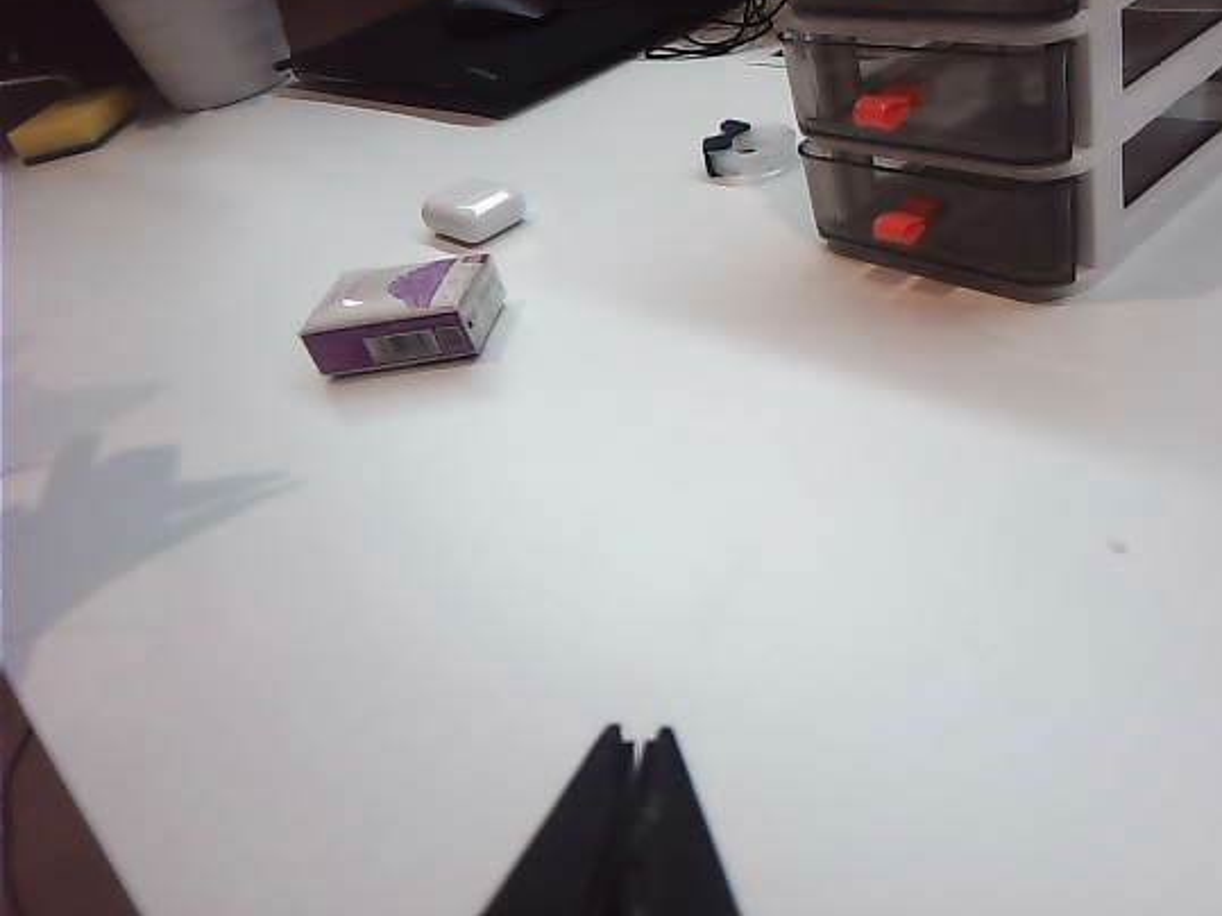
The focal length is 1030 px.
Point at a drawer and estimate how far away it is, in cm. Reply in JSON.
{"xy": [1021, 44], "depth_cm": 35.1}
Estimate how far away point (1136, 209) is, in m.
0.418
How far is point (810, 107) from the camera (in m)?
0.437
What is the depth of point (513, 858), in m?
0.249
